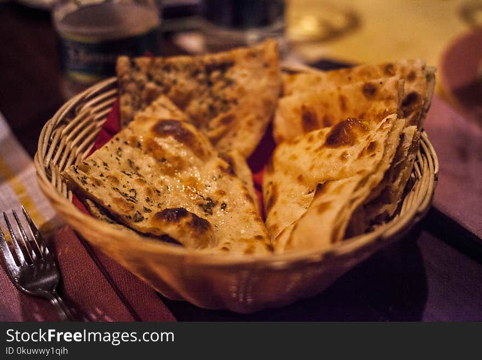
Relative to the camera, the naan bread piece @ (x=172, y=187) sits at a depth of 44 cm.
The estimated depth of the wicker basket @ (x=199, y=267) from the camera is 33 cm.
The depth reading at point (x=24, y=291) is 41 cm.
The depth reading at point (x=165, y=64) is 51 cm.
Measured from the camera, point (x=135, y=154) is 45 cm away.
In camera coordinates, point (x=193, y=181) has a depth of 45 cm.
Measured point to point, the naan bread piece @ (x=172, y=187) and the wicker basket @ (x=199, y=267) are 12 cm apart.
